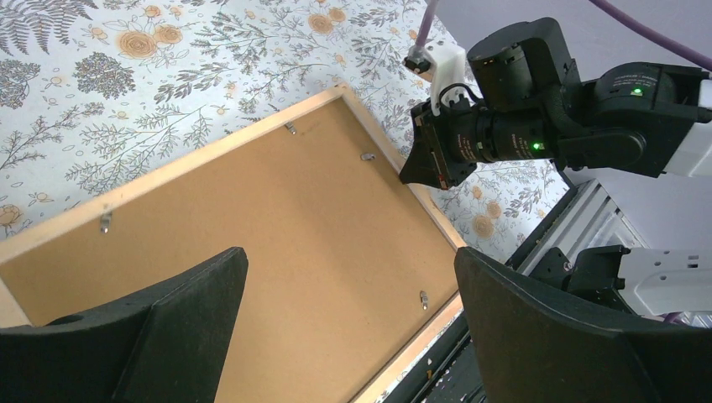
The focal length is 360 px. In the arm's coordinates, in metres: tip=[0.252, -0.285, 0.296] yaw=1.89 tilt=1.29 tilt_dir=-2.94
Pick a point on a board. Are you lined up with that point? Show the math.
Board: at (294, 218)
Where the gripper would land, going straight down: (255, 313)
Gap right in the picture ~ 0.033 m
Gap up in the picture ~ 0.113 m
Picture right, in the arm's axes = (cos(yaw), sin(yaw)) = (cos(1.89), sin(1.89)) = (-0.314, 0.949)
Picture up, in the arm's axes = (-sin(yaw), cos(yaw)) = (-0.949, -0.314)
Move = gap right * picture right + gap up * picture up = 0.033 * (-0.314, 0.949) + 0.113 * (-0.949, -0.314) = (-0.118, -0.004) m
Goal = tip + move = (0.252, -0.285) + (-0.118, -0.004) = (0.134, -0.289) m
Distance to move = sqrt((-0.118)**2 + (-0.004)**2) = 0.118 m
Lined up (within 0.02 m)? 0.118 >= 0.02, so no
